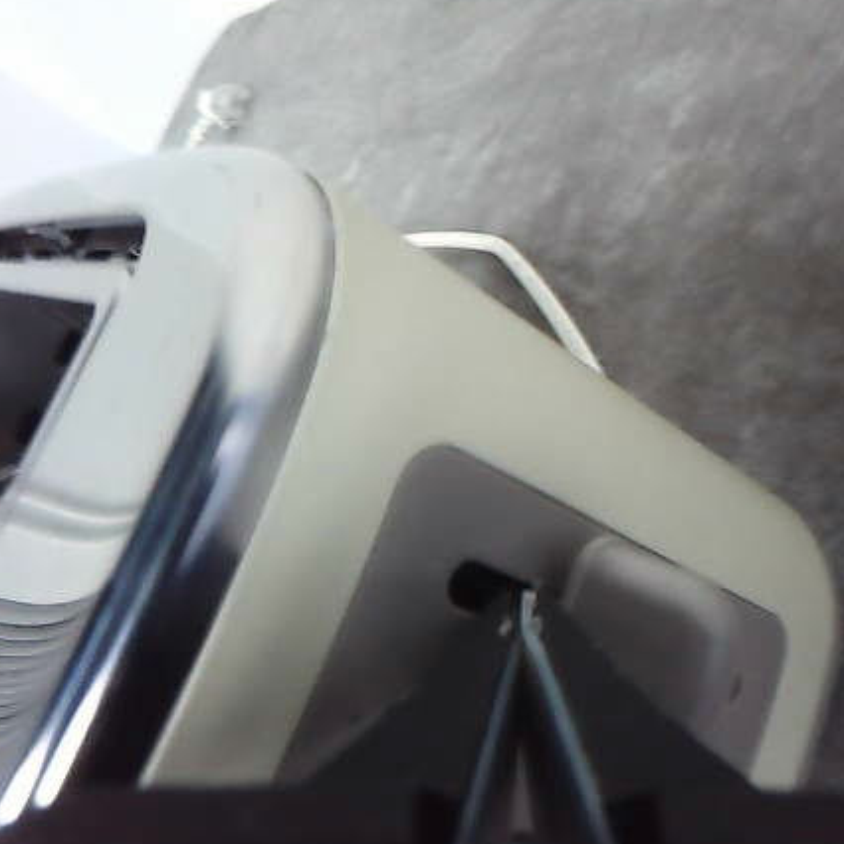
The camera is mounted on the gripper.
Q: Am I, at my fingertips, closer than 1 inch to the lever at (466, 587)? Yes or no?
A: Yes
